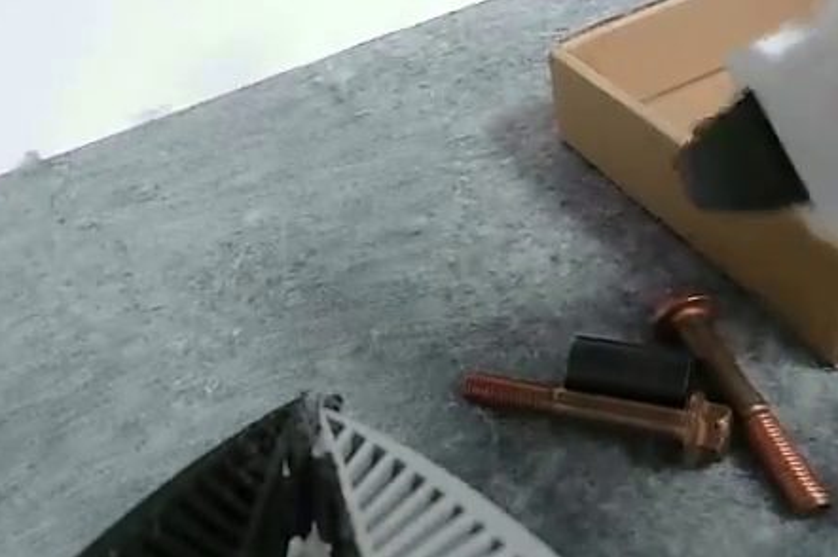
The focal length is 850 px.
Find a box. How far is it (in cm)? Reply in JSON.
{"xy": [639, 74], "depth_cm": 34.4}
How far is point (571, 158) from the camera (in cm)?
34.3
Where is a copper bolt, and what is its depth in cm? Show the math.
Location: (685, 315)
Endpoints: (670, 297), (829, 507)
Size in the image = √((829 − 670)² + (507 − 297)²) = 263 px
Actual size ≈ 7.4 cm
Distance = focal length × actual size ÷ size in the image = 850 × 7.4 ÷ 263 = 23.9 cm
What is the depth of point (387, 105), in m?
0.406
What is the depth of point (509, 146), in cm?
35.8
